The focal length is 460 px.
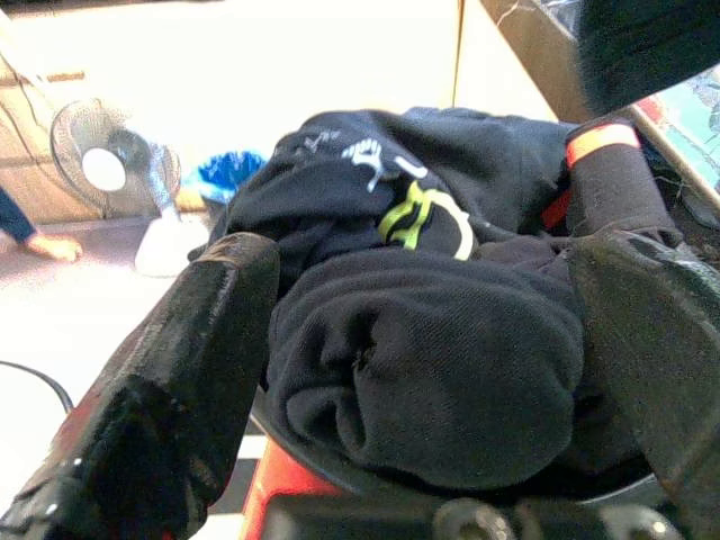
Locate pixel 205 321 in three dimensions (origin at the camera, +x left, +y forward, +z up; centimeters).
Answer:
(2.2, 6.6, -0.8)

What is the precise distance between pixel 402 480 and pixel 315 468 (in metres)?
0.03

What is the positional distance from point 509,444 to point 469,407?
0.051 feet

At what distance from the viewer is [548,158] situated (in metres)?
0.31

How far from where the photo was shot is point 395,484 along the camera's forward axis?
0.15 m

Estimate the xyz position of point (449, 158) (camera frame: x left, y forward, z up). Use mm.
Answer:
(-61, 310, 72)

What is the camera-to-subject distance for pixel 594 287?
9.4cm

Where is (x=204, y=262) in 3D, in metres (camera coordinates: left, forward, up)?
(0.025, 0.074, 0.000)

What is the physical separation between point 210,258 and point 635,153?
0.938 ft

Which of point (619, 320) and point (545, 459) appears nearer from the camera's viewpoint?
point (619, 320)

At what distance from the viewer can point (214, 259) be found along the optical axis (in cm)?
7.6

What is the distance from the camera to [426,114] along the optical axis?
32.6 cm

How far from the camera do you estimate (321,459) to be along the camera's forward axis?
0.16 meters

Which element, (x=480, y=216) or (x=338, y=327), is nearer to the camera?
(x=338, y=327)

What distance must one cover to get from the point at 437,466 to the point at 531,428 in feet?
0.10

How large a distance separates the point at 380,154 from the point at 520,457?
0.613 feet

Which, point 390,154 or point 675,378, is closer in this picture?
point 675,378

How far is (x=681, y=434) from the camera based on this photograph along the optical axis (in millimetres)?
71

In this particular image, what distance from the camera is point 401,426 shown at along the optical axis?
13.5cm

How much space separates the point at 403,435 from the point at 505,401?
3.1cm

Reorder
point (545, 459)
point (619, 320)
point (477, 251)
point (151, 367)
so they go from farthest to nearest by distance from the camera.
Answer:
point (477, 251) → point (545, 459) → point (619, 320) → point (151, 367)

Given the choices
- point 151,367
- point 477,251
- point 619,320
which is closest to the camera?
point 151,367

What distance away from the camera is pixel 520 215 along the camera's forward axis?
1.042 ft
